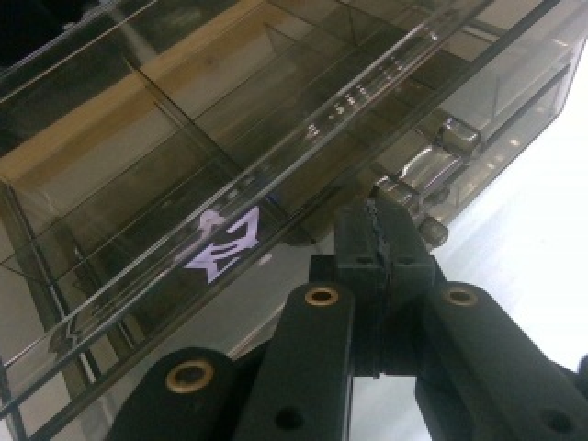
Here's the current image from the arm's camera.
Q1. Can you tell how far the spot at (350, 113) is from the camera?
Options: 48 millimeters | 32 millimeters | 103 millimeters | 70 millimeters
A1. 103 millimeters

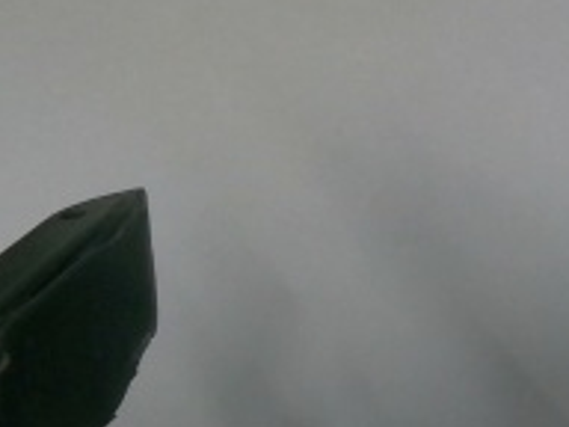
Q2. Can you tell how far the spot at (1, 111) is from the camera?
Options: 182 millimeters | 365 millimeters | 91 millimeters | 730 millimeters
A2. 182 millimeters

